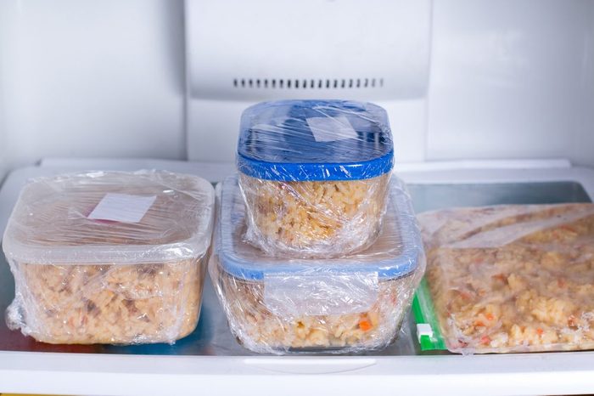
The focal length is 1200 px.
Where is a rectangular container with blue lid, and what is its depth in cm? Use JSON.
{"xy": [316, 284], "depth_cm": 87.6}
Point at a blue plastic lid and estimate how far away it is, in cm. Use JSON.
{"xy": [367, 262], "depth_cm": 87.9}
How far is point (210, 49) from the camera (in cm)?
109.0
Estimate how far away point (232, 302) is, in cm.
89.5
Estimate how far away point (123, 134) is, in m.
1.171
